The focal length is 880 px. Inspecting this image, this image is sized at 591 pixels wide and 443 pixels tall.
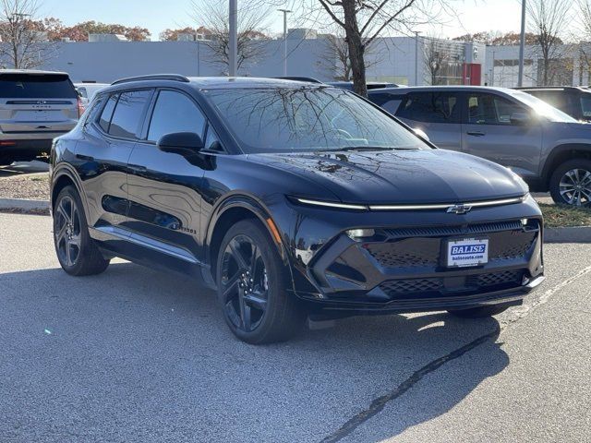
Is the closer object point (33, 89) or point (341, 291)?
point (341, 291)

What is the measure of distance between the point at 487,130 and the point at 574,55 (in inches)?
1416

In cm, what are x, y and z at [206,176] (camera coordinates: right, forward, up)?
(-62, 609, 31)

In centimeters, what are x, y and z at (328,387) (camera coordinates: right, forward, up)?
(19, 497, -94)

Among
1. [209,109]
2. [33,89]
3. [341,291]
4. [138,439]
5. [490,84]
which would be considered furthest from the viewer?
[490,84]

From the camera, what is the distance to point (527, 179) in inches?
493

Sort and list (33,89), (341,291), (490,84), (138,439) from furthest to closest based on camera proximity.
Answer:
(490,84)
(33,89)
(341,291)
(138,439)

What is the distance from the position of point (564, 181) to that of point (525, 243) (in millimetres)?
7011

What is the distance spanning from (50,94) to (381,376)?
13.4 m

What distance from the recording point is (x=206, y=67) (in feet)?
208

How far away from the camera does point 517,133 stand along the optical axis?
12.5m

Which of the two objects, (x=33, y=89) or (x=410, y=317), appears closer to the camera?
(x=410, y=317)

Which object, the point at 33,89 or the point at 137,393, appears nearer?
the point at 137,393

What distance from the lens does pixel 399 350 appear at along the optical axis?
5.68 metres

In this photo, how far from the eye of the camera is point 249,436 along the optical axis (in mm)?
4277

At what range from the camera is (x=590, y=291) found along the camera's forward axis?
727 centimetres

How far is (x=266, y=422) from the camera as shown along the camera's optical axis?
14.6ft

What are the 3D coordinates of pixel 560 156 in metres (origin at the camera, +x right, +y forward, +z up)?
(3.69, 12.23, 0.91)

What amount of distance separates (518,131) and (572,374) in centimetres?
786

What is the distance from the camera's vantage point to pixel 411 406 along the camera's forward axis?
4648mm

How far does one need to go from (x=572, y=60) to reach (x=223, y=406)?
40.5 m

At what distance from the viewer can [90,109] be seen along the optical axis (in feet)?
27.0

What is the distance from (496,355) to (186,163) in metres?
2.55
